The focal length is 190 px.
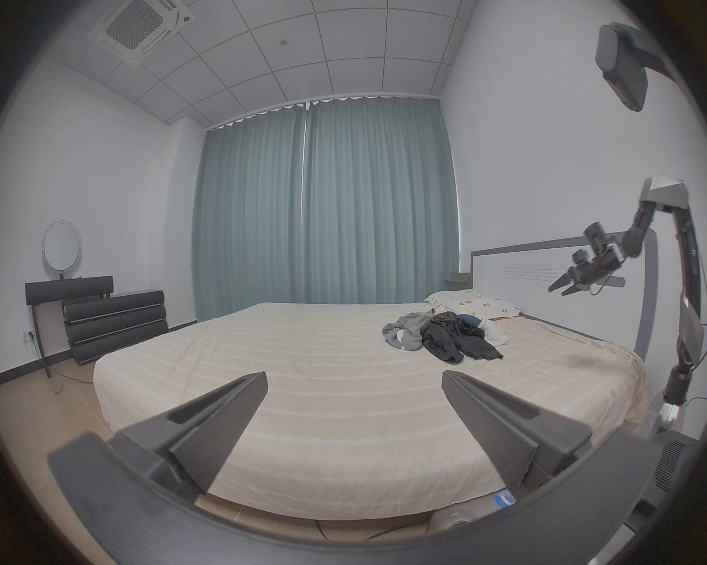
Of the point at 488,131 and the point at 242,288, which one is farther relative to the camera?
the point at 242,288

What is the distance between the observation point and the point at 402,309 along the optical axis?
1418mm

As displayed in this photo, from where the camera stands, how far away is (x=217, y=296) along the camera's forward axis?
211.8 centimetres

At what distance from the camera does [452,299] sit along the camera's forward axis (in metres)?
1.201

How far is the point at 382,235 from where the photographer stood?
6.282 ft

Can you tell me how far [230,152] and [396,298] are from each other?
2830 mm

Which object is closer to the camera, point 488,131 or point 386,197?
point 488,131

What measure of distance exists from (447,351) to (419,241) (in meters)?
1.502

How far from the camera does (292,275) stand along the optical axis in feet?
6.589

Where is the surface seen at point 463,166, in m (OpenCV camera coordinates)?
(1.122, -1.171, 1.571)

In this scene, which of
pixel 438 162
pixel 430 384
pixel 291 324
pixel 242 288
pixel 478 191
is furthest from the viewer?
pixel 242 288

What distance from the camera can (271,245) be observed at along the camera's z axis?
2.005m

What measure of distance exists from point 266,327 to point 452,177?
226.5 centimetres

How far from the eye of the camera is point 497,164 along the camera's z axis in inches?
41.59

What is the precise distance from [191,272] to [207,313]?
60.2cm

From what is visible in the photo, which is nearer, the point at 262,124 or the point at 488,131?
the point at 488,131

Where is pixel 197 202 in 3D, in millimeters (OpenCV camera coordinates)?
(-2114, -1084, 2030)

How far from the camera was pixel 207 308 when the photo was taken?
84.43 inches

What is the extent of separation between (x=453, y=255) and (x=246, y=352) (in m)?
2.028

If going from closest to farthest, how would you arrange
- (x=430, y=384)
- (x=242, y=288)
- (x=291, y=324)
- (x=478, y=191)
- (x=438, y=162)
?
1. (x=430, y=384)
2. (x=291, y=324)
3. (x=478, y=191)
4. (x=438, y=162)
5. (x=242, y=288)

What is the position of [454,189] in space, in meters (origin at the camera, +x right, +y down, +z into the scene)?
(1.127, -1.024, 1.811)

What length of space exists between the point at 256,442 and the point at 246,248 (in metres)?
2.175

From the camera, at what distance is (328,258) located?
1.972 m
